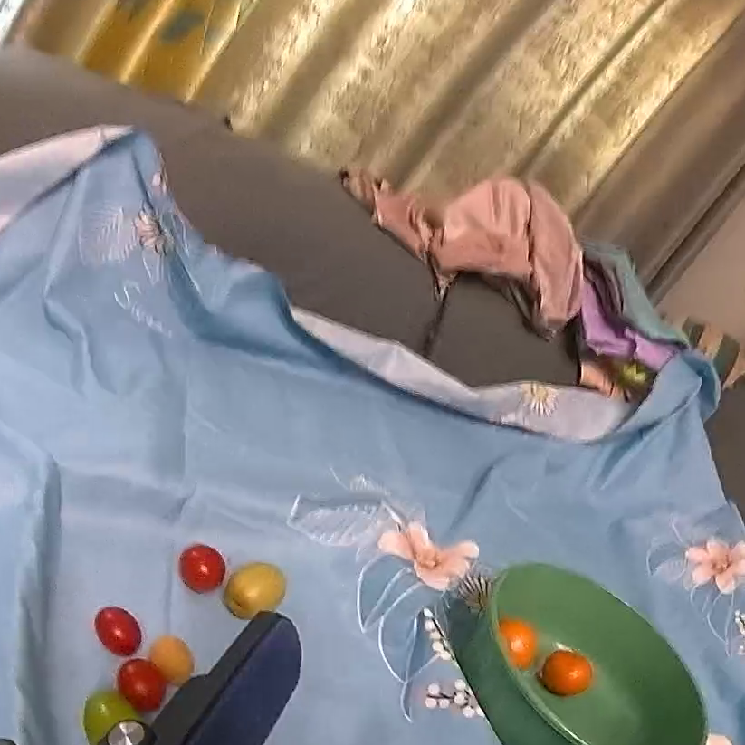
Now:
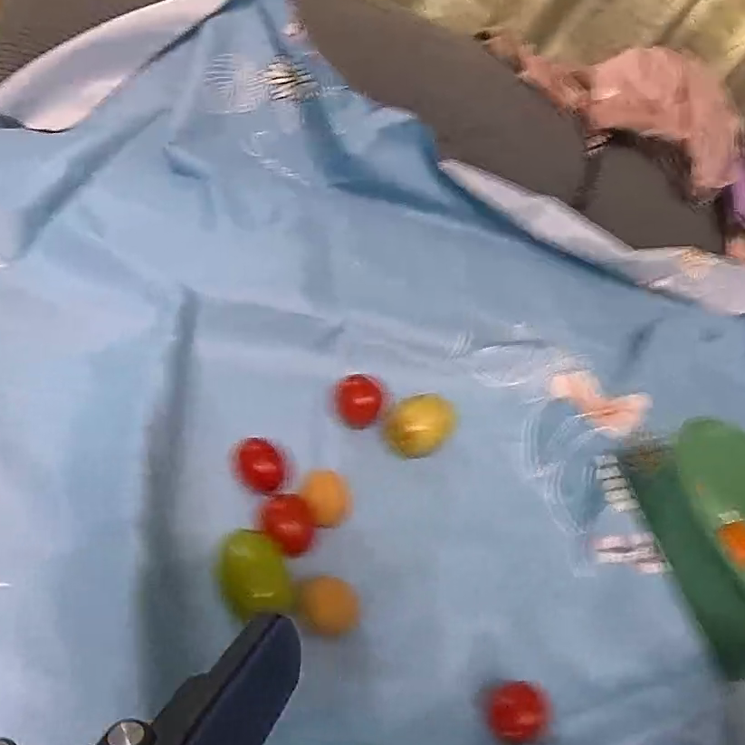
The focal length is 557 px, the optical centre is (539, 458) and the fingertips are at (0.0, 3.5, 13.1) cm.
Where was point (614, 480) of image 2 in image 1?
[437, 631]
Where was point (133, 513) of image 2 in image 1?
[15, 670]
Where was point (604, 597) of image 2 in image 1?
[426, 740]
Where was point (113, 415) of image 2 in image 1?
out of view
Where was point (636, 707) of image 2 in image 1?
out of view
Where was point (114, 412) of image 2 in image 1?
out of view
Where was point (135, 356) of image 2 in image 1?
[12, 522]
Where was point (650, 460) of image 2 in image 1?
[475, 608]
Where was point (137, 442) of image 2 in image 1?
[16, 605]
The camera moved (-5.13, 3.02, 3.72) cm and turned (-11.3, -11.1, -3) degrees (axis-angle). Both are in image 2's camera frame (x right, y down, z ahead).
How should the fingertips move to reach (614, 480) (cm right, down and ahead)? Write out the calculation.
Match in image 1: (437, 631)
Lens distortion: too large to triangulate
Depth: about 36.7 cm
Right of the camera = (x - centre x) * depth / focal length = (614 - 539) * 36.7 / 557 = 4.9 cm
Down from the camera = (y - centre y) * depth / focal length = (480 - 458) * 36.7 / 557 = 1.4 cm
Offset = (right, down, depth) - fingertips = (4.9, 1.4, 36.7) - (0.0, 3.5, 13.1) = (4.9, -2.1, 23.6) cm
Between the fingers? no
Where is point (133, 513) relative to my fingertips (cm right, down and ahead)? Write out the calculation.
Match in image 1: (15, 670)
Lens distortion: too large to triangulate
Depth: about 17.5 cm
Right of the camera: about -15.9 cm
Down from the camera: about 2.2 cm
Offset = (right, down, depth) - fingertips = (-15.9, 2.2, 17.5) - (0.0, 3.5, 13.1) = (-15.9, -1.3, 4.4) cm
Between the fingers? no
